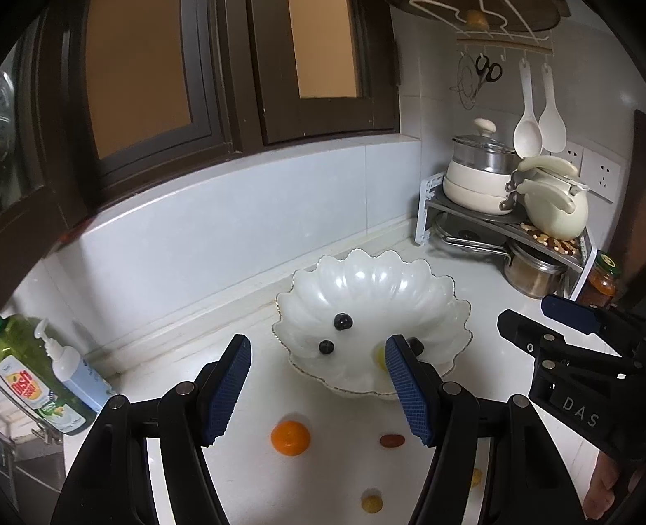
distance from the spot at x=414, y=172 to the orange fruit at x=291, y=437 is roughly 587 mm
distance from the red fruit at x=392, y=439 to the spot at x=234, y=155 is roughly 479 mm
distance from the spot at x=527, y=362 to the spot at x=378, y=219 is roughly 426 mm
distance from the spot at x=143, y=187 to the spot at x=120, y=232 is roughly 91 mm
